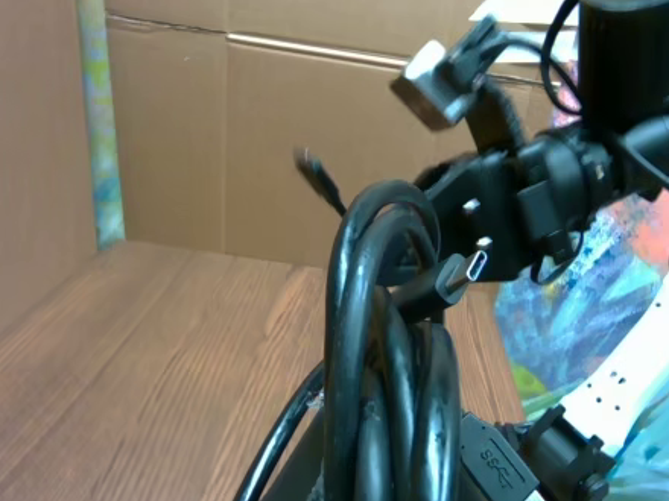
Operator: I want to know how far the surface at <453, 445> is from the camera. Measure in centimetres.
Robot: 7.0
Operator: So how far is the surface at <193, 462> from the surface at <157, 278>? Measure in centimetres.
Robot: 44.1
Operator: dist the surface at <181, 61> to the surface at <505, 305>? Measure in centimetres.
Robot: 82.4
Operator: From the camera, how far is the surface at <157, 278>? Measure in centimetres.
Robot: 97.0
